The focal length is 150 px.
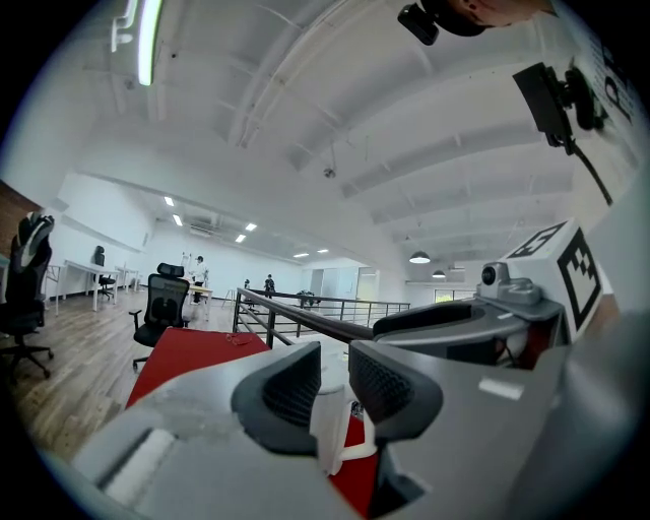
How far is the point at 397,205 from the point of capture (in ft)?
11.835

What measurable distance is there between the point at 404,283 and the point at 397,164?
4.280 metres

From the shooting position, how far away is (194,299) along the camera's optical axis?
3813 mm

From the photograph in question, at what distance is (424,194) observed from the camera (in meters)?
2.985

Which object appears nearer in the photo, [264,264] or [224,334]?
[224,334]

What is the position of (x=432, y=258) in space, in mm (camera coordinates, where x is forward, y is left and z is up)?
(5136, -3945, 218)

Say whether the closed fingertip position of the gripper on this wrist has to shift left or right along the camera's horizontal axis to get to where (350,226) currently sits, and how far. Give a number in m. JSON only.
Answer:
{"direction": "right", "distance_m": 0.564}

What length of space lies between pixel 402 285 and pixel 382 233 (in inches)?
87.27

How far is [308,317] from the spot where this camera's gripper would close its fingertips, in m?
0.649

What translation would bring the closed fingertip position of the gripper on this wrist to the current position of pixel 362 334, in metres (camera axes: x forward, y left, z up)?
(0.374, -0.108, -0.184)

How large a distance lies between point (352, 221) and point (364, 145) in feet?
5.992

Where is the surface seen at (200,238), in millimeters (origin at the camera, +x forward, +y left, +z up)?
(4425, 4438, 913)

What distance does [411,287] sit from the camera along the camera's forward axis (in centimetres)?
523.0

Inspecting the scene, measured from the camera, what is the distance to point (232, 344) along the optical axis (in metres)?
0.679

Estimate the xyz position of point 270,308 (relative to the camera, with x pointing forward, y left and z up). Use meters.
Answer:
(1.072, 0.421, -0.327)

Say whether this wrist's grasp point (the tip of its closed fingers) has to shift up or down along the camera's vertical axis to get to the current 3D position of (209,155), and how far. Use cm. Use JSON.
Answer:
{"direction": "up", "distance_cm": 167.4}

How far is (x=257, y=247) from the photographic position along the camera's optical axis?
4.888 meters

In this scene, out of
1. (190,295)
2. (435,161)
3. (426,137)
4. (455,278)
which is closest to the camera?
(426,137)

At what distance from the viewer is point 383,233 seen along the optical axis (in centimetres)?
466.0

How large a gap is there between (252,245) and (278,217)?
9.659 feet

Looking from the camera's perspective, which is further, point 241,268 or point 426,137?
point 241,268

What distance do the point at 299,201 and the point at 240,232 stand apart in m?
3.182

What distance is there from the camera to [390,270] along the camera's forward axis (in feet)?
16.283

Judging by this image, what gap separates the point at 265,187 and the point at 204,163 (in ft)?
3.370

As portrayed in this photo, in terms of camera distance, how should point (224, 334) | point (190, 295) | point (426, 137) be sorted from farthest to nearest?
point (190, 295), point (426, 137), point (224, 334)

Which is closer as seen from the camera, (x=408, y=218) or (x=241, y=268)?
(x=408, y=218)

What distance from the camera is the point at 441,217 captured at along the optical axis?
350.8cm
